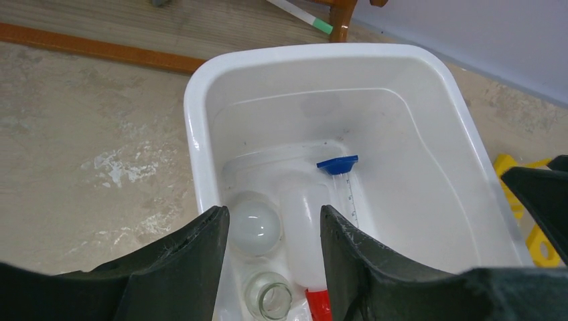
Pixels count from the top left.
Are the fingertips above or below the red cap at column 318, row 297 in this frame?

The fingertips appear above the red cap at column 318, row 297 in the frame.

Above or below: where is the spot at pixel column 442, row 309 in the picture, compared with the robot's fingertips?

In the picture, the spot at pixel column 442, row 309 is below the robot's fingertips.

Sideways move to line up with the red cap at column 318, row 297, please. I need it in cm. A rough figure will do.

4cm to the right, approximately.

